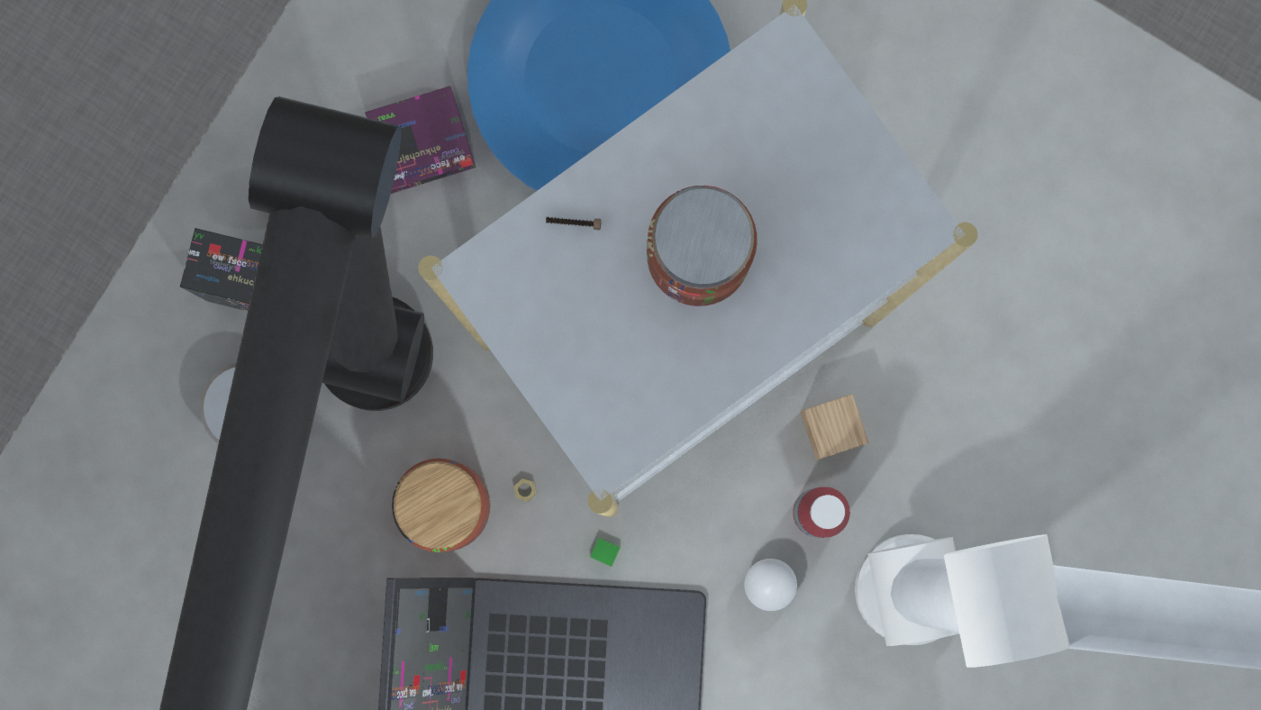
spatial distance the ball at pixel 770,585 to the jar at pixel 440,505 ... 1 foot
spatial distance the cube at pixel 834,427 to the surface at 86,81 ... 4 feet
spatial distance the bottle at pixel 821,512 to the surface at 574,322 ... 2 feet
spatial distance the surface at 408,181 to the surface at 515,250 ... 2 feet
